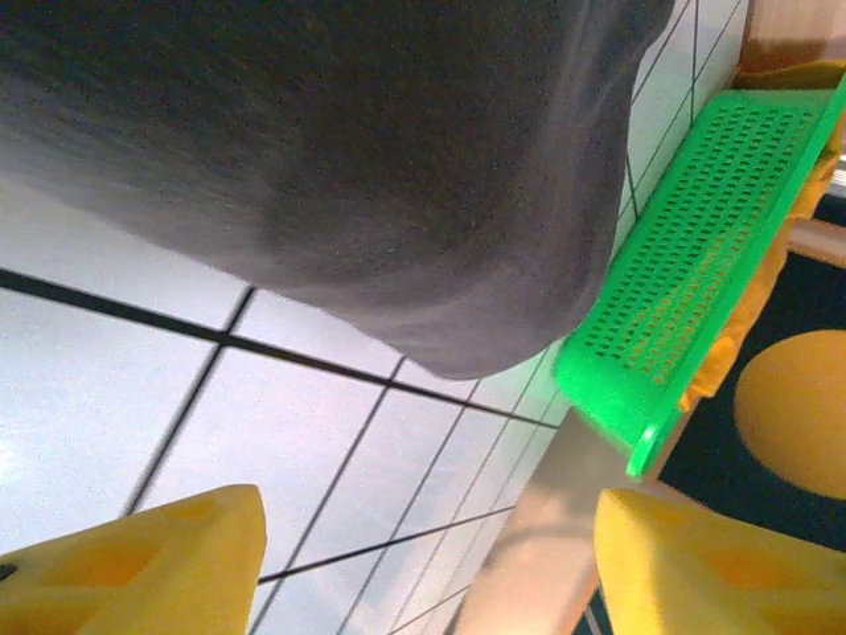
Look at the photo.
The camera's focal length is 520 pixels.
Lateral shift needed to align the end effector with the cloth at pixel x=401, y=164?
left: 5 mm
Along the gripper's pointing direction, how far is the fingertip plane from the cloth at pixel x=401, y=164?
around 23 mm
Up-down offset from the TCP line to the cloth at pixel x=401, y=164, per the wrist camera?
up: 56 mm
